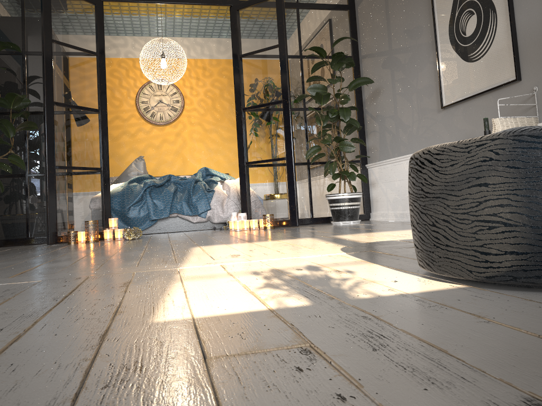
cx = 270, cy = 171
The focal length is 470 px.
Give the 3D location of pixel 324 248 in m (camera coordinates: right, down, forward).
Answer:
(0.25, 0.36, 2.18)

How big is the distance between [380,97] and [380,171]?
743 mm

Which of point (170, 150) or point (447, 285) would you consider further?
point (170, 150)

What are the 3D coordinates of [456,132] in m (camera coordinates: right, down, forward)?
(1.40, -0.29, 3.53)

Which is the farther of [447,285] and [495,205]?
[447,285]

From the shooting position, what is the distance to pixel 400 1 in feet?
13.9

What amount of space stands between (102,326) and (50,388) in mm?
328

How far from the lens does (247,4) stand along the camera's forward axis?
4761 millimetres

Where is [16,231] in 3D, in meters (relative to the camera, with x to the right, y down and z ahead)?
(-2.30, 0.55, 4.23)

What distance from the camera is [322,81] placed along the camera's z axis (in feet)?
16.5

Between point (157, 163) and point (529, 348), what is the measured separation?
6867mm

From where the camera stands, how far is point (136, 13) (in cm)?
643

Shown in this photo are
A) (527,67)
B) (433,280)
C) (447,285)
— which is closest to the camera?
(447,285)

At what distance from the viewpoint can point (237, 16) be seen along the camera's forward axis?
4.84 metres

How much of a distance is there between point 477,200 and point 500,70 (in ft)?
7.74

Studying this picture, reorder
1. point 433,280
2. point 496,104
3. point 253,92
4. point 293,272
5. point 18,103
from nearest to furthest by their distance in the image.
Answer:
point 433,280
point 293,272
point 496,104
point 18,103
point 253,92

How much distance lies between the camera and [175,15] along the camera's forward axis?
657 centimetres

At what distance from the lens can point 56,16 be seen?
4.13m

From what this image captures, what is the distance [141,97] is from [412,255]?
6.16m

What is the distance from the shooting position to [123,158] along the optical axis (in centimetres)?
706

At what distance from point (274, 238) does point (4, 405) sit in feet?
8.37

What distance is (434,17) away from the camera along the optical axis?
3695mm

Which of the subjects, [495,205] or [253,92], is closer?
[495,205]
